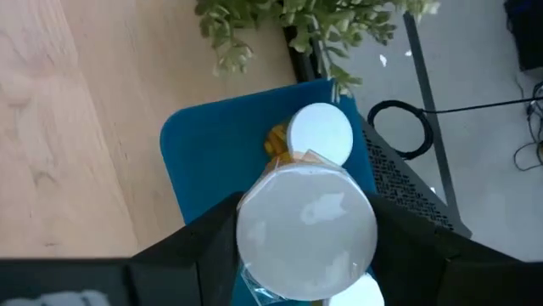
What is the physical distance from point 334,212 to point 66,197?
0.620 feet

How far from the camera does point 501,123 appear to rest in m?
1.614

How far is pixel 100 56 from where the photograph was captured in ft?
0.637

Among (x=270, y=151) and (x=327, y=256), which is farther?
(x=270, y=151)

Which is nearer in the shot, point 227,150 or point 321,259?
point 321,259

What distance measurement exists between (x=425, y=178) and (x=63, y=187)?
5.017 ft

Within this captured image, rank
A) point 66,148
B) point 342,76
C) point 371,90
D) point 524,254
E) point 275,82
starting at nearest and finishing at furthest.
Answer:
point 342,76
point 66,148
point 275,82
point 371,90
point 524,254

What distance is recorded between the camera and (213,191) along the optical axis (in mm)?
217

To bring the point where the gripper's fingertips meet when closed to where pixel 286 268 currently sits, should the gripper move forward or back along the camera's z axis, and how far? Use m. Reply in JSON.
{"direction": "back", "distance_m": 0.024}

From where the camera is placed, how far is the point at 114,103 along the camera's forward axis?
197 mm

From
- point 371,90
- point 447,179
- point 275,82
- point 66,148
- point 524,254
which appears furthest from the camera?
point 524,254

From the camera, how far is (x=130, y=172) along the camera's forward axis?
0.652 feet

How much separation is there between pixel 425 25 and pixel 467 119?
1.853 feet

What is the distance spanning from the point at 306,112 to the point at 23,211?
194 millimetres

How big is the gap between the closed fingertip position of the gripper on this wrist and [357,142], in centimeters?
9.6

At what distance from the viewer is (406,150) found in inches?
48.26

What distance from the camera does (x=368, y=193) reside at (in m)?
0.103

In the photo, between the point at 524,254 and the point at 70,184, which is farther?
the point at 524,254

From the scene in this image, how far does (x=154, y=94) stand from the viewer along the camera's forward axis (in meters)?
0.206

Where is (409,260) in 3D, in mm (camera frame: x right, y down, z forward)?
(35, 27, 70)

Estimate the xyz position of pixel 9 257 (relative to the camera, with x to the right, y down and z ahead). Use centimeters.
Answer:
(-16.8, 6.5, 17.4)

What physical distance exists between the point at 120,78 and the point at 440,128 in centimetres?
160.0

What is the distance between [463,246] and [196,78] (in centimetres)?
20.3

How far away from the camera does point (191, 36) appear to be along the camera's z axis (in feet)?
0.709

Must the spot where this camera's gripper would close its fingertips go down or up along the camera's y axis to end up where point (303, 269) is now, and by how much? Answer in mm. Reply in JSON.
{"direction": "down", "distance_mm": 17}

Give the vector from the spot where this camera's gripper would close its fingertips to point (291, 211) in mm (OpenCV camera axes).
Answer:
(-5, -1, -25)

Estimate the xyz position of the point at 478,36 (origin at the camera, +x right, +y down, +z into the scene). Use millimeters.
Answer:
(1176, -676, 1561)
